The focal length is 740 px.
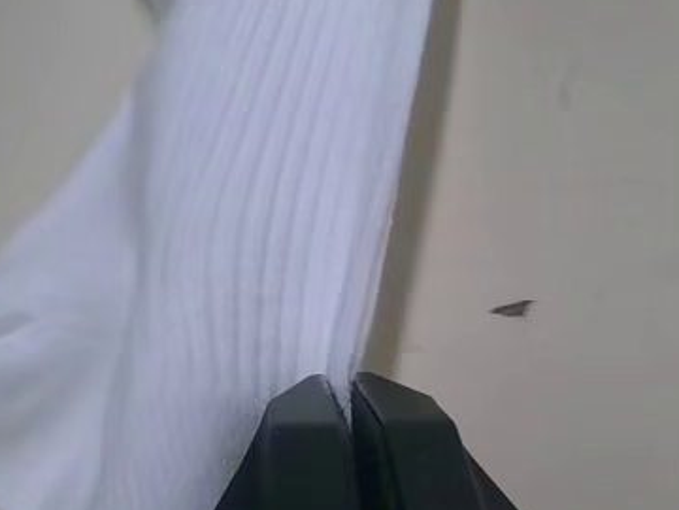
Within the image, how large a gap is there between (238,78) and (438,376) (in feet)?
0.194

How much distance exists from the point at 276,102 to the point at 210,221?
0.95 inches

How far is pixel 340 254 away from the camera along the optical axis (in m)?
0.111

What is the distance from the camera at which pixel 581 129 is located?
14.1 centimetres

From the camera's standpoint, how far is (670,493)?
11.9cm

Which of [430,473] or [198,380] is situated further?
[198,380]

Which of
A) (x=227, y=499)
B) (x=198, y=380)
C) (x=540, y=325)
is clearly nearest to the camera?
(x=227, y=499)

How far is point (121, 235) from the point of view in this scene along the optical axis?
12.1 centimetres

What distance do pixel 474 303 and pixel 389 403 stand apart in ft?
0.164

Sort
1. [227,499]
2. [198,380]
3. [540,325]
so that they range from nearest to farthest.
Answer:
1. [227,499]
2. [198,380]
3. [540,325]

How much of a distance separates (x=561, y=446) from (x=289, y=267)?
54 millimetres

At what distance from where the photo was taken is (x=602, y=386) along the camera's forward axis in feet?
0.409

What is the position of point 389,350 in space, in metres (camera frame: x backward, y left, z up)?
(-0.119, -0.008, -0.016)

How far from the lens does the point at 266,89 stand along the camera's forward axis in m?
0.122

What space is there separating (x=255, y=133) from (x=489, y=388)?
0.184ft

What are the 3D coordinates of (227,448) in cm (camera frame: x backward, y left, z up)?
(-9.5, 1.5, -2.6)

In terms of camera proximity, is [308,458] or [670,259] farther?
[670,259]

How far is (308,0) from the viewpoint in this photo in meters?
0.131

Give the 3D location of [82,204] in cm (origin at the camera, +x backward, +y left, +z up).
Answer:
(-12.8, 4.5, 0.9)

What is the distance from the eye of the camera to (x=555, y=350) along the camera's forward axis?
0.126 m

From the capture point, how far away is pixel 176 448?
97mm

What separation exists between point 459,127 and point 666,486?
0.231 feet
